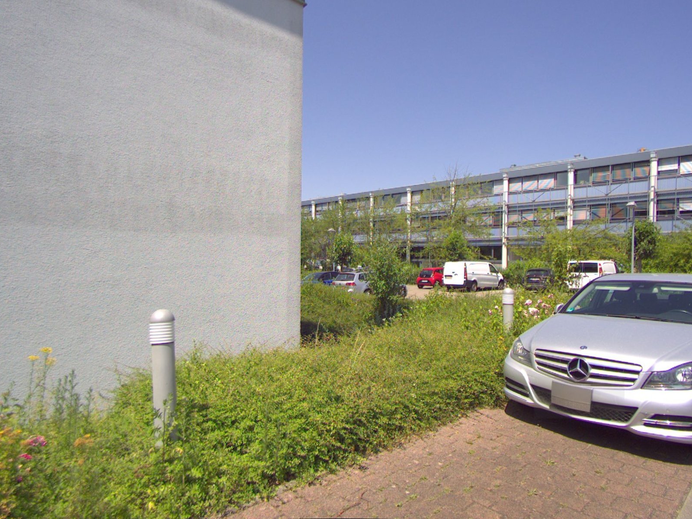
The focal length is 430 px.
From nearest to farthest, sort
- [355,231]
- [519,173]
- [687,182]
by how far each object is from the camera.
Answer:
[687,182] < [519,173] < [355,231]

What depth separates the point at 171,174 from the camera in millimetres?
6750

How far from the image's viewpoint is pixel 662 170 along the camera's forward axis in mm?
32485

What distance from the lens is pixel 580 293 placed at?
5.81 meters

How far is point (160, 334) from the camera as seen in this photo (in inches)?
261

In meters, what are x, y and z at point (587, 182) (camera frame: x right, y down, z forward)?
(20.82, -6.39, 36.93)

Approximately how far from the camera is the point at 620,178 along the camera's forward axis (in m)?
35.3

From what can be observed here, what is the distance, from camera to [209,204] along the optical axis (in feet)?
23.6

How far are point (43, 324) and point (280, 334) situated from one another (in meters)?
3.76

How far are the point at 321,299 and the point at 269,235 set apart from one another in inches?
391

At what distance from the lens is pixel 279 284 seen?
26.5ft

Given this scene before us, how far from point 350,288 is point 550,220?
70.1 ft

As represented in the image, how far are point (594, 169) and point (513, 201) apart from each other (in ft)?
23.6

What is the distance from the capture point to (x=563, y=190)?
126ft

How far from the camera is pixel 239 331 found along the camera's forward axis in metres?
7.57

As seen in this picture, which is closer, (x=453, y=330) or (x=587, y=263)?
(x=453, y=330)

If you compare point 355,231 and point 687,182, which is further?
point 355,231

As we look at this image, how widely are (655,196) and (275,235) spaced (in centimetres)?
3631

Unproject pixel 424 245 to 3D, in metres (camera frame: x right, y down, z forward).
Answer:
(7.34, -1.25, 40.18)

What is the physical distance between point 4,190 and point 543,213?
33.0 meters

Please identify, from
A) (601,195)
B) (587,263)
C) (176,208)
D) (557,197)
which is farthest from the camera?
(557,197)

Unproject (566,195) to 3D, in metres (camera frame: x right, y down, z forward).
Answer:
(19.44, -5.42, 37.70)

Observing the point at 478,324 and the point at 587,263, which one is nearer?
the point at 478,324
